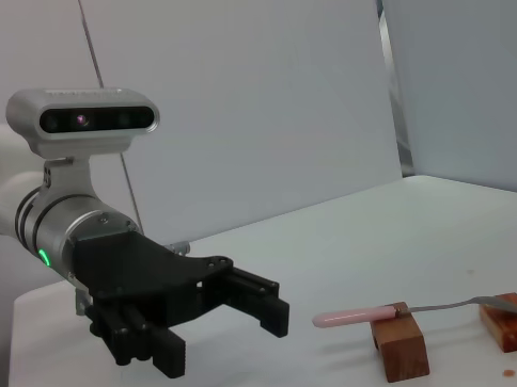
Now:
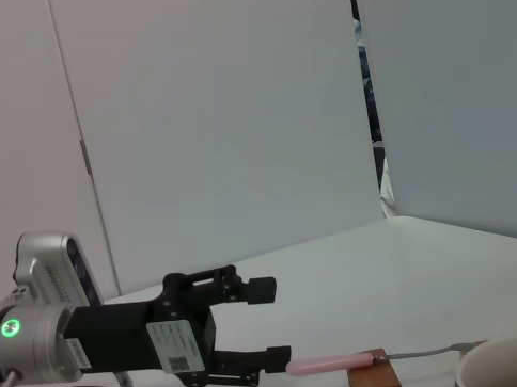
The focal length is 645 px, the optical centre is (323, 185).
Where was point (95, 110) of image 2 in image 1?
[118, 73]
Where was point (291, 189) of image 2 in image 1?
[310, 149]
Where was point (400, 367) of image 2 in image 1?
[421, 319]
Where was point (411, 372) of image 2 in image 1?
[433, 324]
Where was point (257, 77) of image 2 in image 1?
[276, 38]
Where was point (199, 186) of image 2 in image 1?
[221, 147]
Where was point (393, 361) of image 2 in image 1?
[415, 314]
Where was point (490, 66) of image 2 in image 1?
[511, 23]
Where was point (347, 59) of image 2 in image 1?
[366, 18]
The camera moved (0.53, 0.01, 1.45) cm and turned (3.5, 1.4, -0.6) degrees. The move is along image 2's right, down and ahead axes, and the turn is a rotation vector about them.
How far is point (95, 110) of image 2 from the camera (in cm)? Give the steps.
Match in image 1: (118, 73)
Lens distortion: small
Without the rotation = (118, 73) rotated by (-3.5, -1.4, 0.6) degrees = (103, 110)
Parallax in x = 103 - 95 = 8 px, too small to triangulate
Depth by eye ≈ 86.8 cm
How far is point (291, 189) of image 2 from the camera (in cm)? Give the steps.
Match in image 1: (310, 149)
Lens distortion: small
Without the rotation = (310, 149) rotated by (-3.5, -1.4, 0.6) degrees = (294, 188)
Parallax in x = 294 - 291 = 3 px, too small to triangulate
Depth by eye ≈ 97.8 cm
